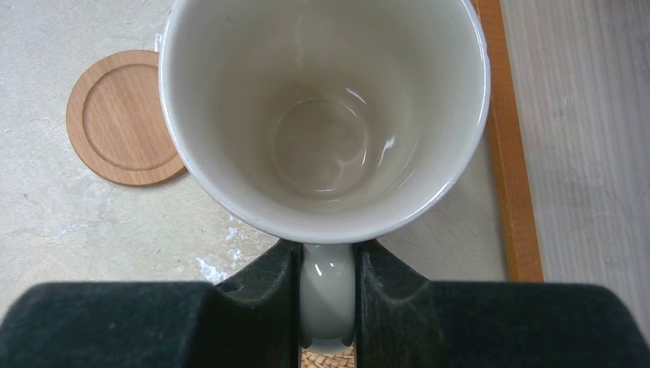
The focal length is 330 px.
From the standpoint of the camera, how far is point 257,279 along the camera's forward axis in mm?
80

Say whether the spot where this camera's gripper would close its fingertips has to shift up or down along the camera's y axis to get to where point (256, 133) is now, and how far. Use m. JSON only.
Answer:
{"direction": "up", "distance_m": 0.043}

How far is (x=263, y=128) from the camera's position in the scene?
17.5 cm

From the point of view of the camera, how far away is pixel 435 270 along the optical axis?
9.10 inches

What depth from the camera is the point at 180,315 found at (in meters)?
0.037

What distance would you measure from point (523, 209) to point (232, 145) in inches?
7.31

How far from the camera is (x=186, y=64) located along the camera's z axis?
96mm

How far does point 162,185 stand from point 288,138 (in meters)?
0.094

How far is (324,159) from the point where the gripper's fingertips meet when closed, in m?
0.060

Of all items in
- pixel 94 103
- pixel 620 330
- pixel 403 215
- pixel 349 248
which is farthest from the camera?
pixel 94 103

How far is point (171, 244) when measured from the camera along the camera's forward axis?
221mm

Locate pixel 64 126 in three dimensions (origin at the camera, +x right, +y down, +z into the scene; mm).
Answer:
(-177, -42, 218)

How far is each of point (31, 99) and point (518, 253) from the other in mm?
333

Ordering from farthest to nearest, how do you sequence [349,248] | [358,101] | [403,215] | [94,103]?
[94,103]
[358,101]
[349,248]
[403,215]

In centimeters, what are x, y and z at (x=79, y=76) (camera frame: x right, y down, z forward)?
(-16.8, -7.6, 21.9)

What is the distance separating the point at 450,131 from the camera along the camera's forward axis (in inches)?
4.44

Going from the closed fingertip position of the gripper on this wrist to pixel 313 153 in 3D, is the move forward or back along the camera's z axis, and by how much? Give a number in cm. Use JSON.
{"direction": "forward", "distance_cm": 5.1}

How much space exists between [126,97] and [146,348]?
0.230 meters

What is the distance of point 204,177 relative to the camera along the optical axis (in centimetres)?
8.8

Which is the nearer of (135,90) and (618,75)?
(135,90)

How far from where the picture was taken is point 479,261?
0.764ft

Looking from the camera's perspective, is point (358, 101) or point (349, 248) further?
point (358, 101)

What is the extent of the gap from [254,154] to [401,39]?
83 millimetres

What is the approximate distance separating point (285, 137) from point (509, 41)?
0.176m

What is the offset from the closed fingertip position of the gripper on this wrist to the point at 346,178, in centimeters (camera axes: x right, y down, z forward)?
(1.1, -2.2, 4.9)

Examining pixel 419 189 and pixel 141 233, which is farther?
pixel 141 233

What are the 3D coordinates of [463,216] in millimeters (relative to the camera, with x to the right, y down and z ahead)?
(93, 19, 233)
